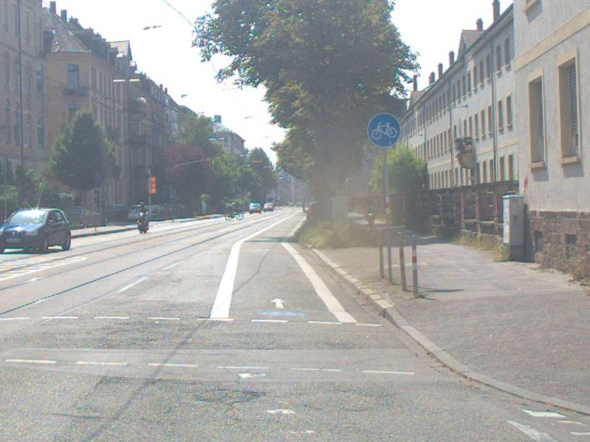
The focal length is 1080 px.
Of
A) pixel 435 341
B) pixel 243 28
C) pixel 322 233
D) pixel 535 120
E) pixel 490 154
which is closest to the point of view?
pixel 435 341

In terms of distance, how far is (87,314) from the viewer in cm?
1504

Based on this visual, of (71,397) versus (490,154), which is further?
(490,154)

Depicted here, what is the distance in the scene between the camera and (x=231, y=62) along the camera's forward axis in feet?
173

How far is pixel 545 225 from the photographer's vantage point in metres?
20.8

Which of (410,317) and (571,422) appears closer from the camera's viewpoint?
(571,422)

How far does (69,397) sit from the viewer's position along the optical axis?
8654 millimetres

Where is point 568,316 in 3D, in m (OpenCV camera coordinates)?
(3.26, 1.09, 13.16)

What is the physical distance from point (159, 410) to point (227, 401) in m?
0.64

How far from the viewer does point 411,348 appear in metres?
12.1

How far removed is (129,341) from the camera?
1224 centimetres

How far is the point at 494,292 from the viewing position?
628 inches

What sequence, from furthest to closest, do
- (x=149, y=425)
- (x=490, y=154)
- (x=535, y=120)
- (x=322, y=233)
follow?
(x=490, y=154)
(x=322, y=233)
(x=535, y=120)
(x=149, y=425)

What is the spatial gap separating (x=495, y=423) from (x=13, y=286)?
48.0 ft

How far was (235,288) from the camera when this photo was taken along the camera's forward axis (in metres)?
19.1

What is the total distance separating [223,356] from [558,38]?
1077 centimetres

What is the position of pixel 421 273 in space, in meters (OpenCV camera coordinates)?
(2.38, 0.93, 20.52)

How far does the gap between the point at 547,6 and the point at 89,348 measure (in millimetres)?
11882

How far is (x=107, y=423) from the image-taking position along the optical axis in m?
7.84

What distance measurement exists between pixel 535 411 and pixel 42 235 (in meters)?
29.8

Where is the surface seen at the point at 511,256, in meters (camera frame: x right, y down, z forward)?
(4.46, 0.70, 22.66)

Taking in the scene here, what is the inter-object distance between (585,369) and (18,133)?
72.4 m

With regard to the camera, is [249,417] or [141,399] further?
[141,399]
